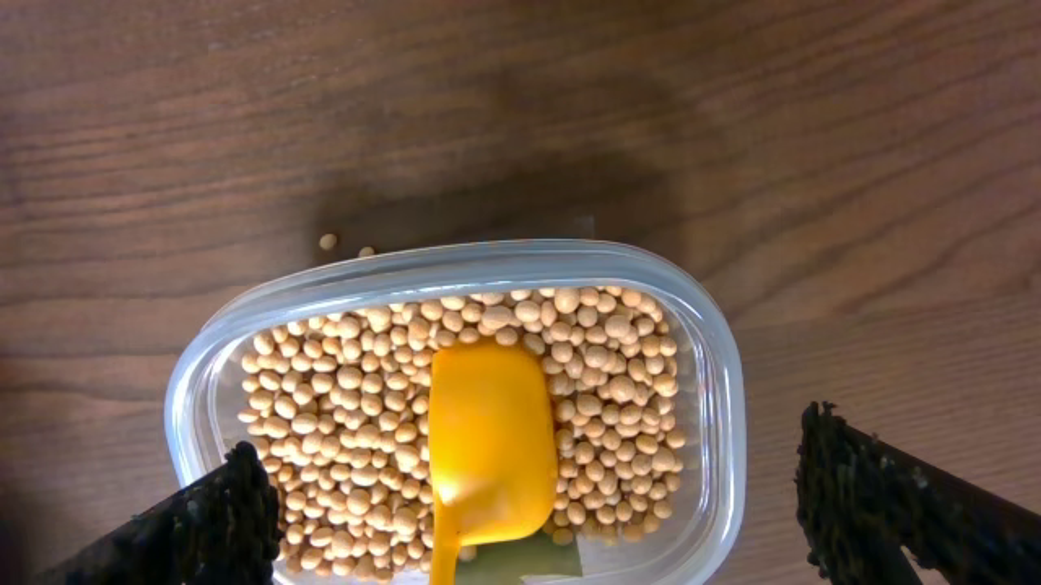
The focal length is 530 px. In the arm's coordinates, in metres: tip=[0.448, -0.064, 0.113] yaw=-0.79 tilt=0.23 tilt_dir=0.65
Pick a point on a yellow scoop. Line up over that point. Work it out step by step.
Yellow scoop: pixel (493, 449)
Spot straight below the gripper: (510, 366)
Offset right in the image ≈ -0.005 m
Offset up in the image ≈ -0.022 m
Image right, in the arm's axes = (cos(yaw), sin(yaw)) = (cos(-0.79), sin(-0.79)) = (0.704, -0.710)
Image up, in the arm's axes = (-sin(yaw), cos(yaw)) = (0.710, 0.704)
Move = offset right * image right + offset up * image up = -0.005 * (0.704, -0.710) + (-0.022) * (0.710, 0.704) = (-0.019, -0.012) m
New position = tip + move = (0.448, -0.064) + (-0.019, -0.012) = (0.429, -0.076) m
Length of the move = sqrt((-0.019)^2 + (-0.012)^2) = 0.022 m
Lined up before the move (within 0.02 m)? 0.022 >= 0.02, so no
